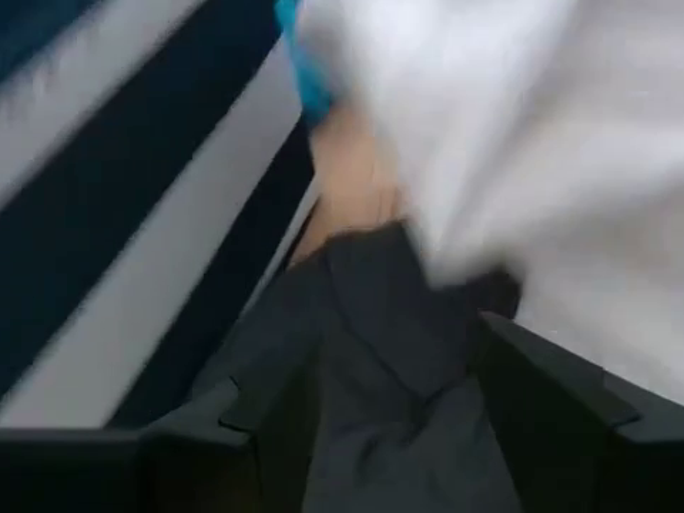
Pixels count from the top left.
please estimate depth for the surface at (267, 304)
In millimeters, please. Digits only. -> 361
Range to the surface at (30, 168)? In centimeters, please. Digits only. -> 18.5
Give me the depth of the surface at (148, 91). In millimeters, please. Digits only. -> 230
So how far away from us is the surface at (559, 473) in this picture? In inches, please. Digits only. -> 2.7
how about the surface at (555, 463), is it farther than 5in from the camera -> nope
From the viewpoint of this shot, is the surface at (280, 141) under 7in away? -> nope
